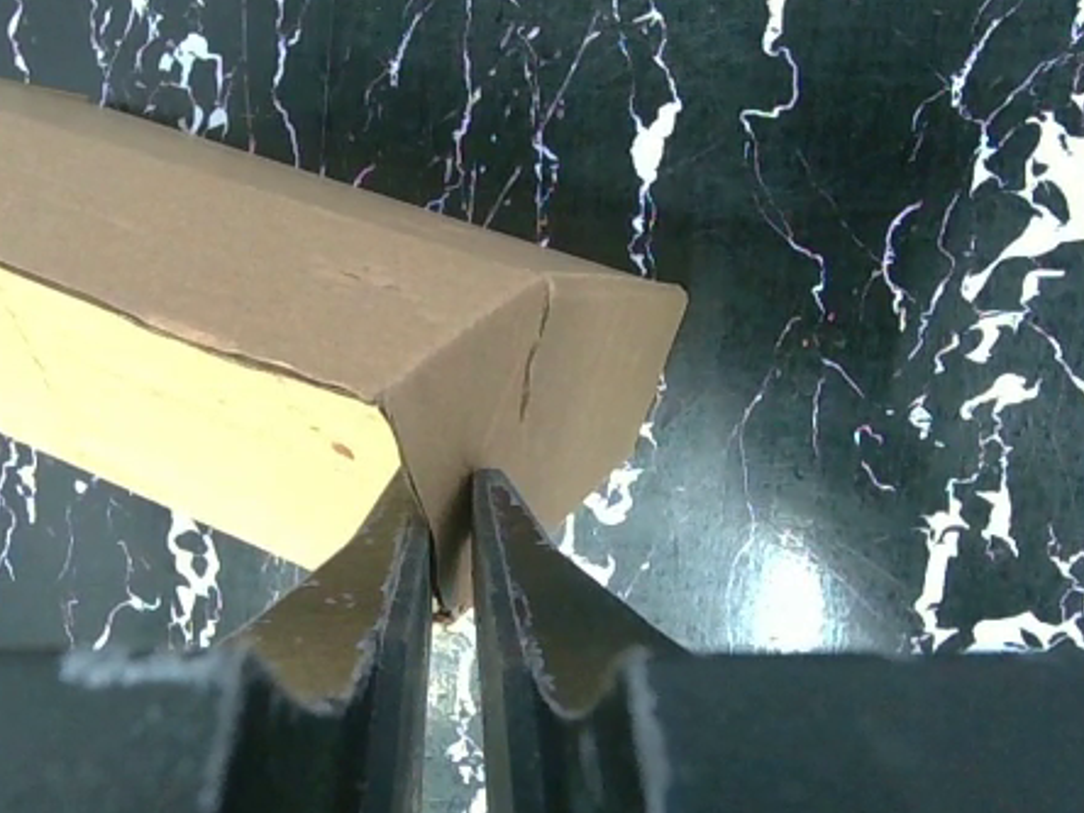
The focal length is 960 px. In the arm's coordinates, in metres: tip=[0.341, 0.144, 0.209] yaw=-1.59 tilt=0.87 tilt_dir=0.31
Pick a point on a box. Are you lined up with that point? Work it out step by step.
Box: at (238, 335)
Going straight down, the gripper lands at: (662, 382)
Error right in the image ≈ -0.035 m
Error up in the image ≈ 0.023 m
Image right, in the arm's axes = (cos(yaw), sin(yaw)) = (cos(-1.59), sin(-1.59)) = (-0.019, -1.000)
Image up, in the arm's axes = (-sin(yaw), cos(yaw)) = (1.000, -0.019)
Move = error right × image right + error up × image up = -0.035 × (-0.019, -1.000) + 0.023 × (1.000, -0.019) = (0.024, 0.035) m
Target = tip + move = (0.341, 0.144) + (0.024, 0.035) = (0.365, 0.179) m
Length of the move = √(0.024² + 0.035²) = 0.042 m
Lined up (within 0.02 m)? 0.042 ≥ 0.02, so no
